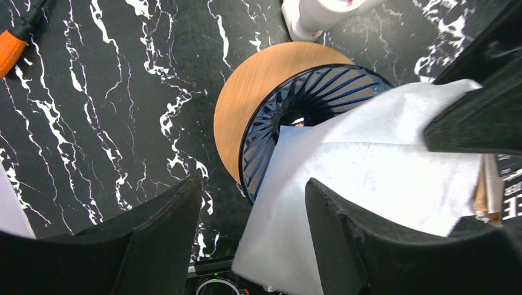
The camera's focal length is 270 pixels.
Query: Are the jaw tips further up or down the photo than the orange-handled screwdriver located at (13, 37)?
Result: down
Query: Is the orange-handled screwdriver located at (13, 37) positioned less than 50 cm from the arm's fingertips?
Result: yes
